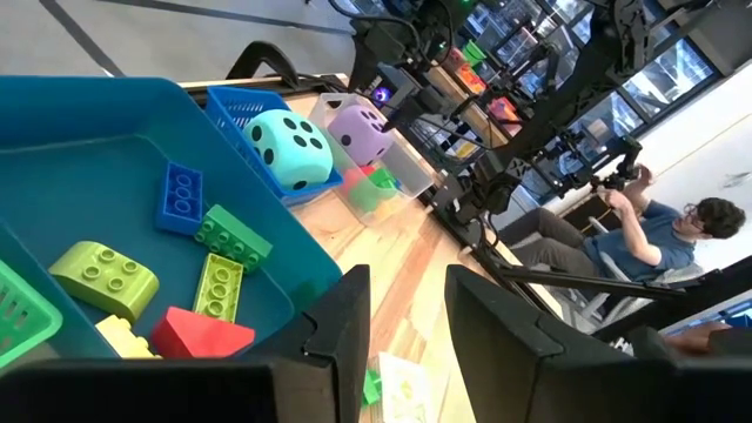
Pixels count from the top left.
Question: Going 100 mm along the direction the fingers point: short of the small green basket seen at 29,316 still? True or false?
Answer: false

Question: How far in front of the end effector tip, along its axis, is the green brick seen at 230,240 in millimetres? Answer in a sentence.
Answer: The remaining forward travel before the fingers are even with the green brick seen at 230,240 is 211 mm.

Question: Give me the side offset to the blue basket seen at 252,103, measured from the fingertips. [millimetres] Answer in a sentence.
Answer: Measured left/right from the fingertips, the blue basket seen at 252,103 sits 166 mm left.

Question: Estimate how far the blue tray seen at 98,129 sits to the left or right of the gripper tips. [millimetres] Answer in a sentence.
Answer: The TCP must translate sideways to align with the blue tray seen at 98,129, by 254 mm left.

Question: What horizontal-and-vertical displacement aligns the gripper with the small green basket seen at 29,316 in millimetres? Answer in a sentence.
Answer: Aligning the claw with the small green basket seen at 29,316 in the gripper's own frame takes 188 mm left and 59 mm down.

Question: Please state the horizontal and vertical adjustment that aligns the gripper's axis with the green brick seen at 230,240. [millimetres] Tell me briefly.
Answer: It's 141 mm left and 80 mm down.

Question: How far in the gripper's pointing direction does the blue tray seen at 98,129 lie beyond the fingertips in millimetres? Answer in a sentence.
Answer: Depth-wise, along the approach, the blue tray seen at 98,129 lies in front of the fingers by 235 mm.

